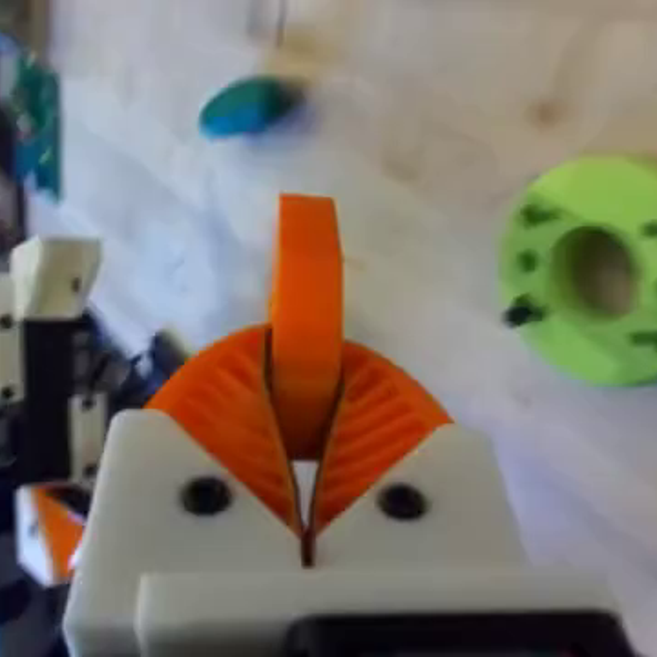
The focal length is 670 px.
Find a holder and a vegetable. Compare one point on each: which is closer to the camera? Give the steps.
Holder: at (52, 274), depth ≈ 35.5 cm
Vegetable: at (247, 106), depth ≈ 40.3 cm
Compare the depths: 35.5 < 40.3
Closer: holder
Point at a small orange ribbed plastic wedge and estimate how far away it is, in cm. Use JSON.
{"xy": [305, 294], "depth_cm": 16.0}
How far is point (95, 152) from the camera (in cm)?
71.6
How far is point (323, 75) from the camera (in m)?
0.391
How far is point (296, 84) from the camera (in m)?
0.414
